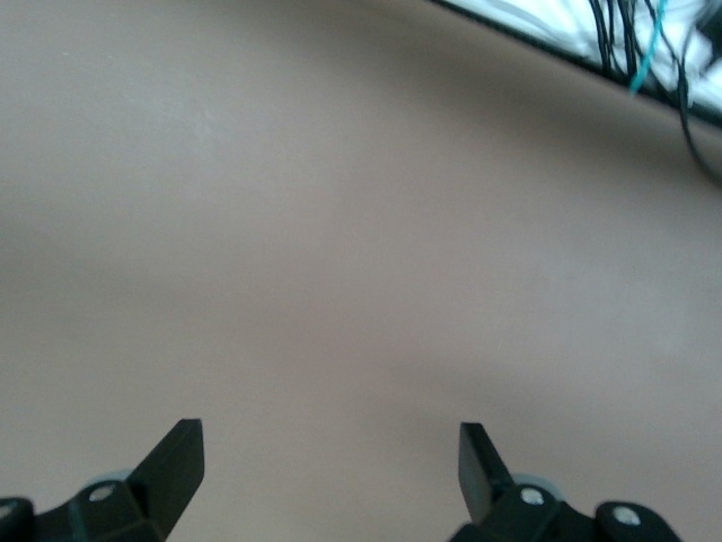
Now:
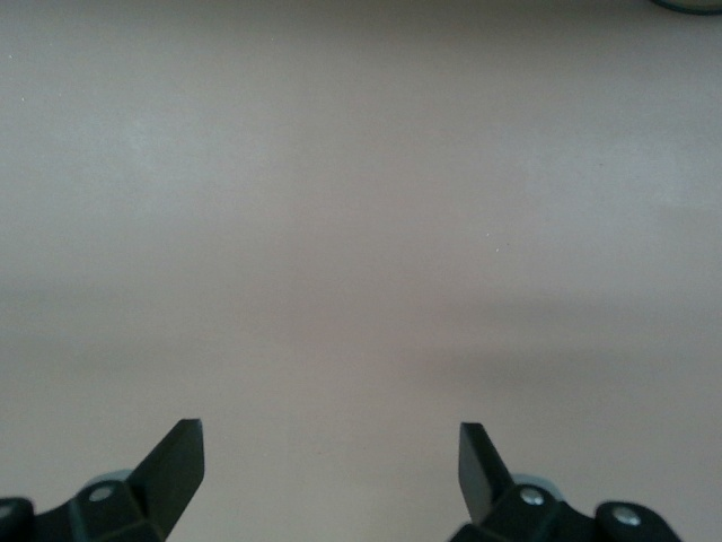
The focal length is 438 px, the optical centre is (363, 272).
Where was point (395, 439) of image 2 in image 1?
[346, 492]
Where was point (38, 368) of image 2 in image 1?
[24, 310]
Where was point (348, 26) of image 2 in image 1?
[432, 96]
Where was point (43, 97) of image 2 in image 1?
[130, 61]
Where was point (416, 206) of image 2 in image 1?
[440, 278]
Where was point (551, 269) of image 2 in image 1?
[543, 377]
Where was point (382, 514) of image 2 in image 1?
out of view
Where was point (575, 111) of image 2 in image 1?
[610, 241]
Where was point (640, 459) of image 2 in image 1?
out of view
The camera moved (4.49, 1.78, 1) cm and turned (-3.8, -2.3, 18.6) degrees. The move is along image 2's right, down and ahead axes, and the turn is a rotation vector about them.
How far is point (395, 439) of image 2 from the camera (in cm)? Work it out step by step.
Same point in image 1: (346, 492)
Lens distortion: small
Corrected for the turn = (346, 492) rotated by (3.8, 2.3, -18.6) degrees = (428, 449)
Shift in x = 428 − 395 = 33 px
Pixels from centre = 428 − 363 = 65 px
Depth = (focal length × move right − pixels from centre × move ahead) ÷ shift = (438 × 4.49 − 65 × 1) ÷ 33 = (1966.62 − 65) ÷ 33 = 1901.62 ÷ 33 = 57.6 cm
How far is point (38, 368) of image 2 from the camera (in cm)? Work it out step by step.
Same point in image 1: (24, 310)
Lens distortion: small
Corrected for the turn = (24, 310) rotated by (3.8, 2.3, -18.6) degrees = (78, 380)
Shift in x = 78 − 38 = 40 px
Pixels from centre = 78 − 363 = -285 px
Depth = (focal length × move right − pixels from centre × move ahead) ÷ shift = (438 × 4.49 − (-285) × 1) ÷ 40 = (1966.62 − (-285)) ÷ 40 = 2251.62 ÷ 40 = 56.3 cm
